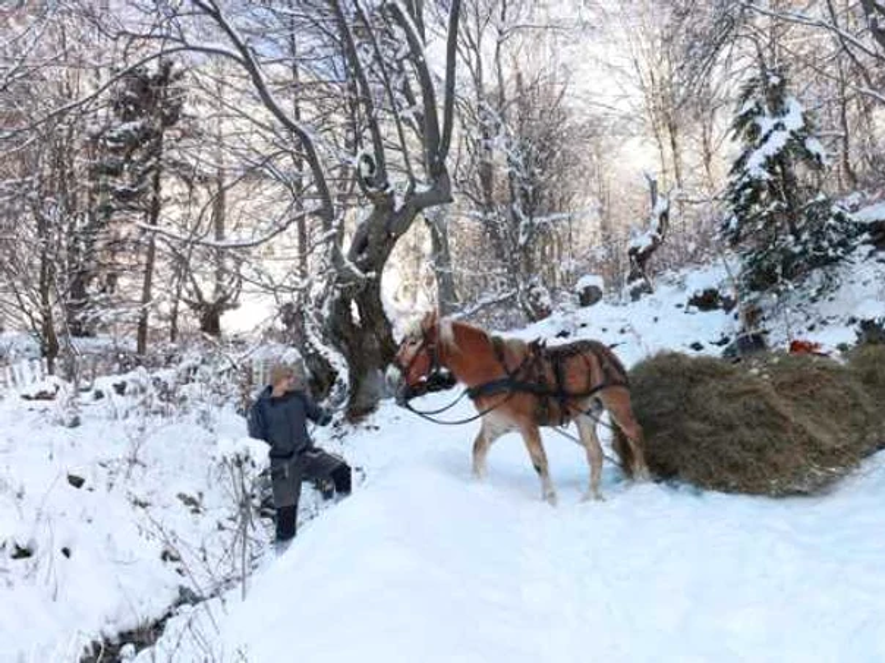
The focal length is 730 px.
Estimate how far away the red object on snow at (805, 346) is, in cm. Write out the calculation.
Edges: (788, 350), (826, 353)
Physical size ≈ 39.9 cm
Apparent size = √((826 − 788)² + (353 − 350)²) = 38 px
Depth = focal length × physical size / apparent size = 730 × 39.9 / 38 = 766.5 cm
